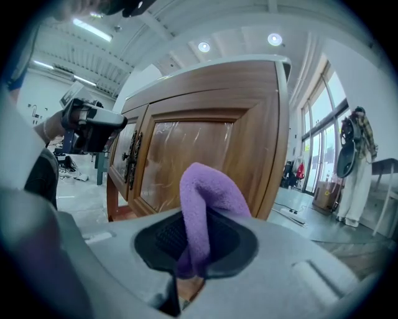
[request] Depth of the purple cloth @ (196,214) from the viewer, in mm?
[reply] 75 millimeters
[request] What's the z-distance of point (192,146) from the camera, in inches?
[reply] 5.5 inches
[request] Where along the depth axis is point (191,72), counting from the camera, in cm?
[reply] 15.9 centimeters
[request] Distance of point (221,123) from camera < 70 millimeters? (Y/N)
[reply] N
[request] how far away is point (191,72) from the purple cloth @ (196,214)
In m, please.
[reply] 0.250 meters
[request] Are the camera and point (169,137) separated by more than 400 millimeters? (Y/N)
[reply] N
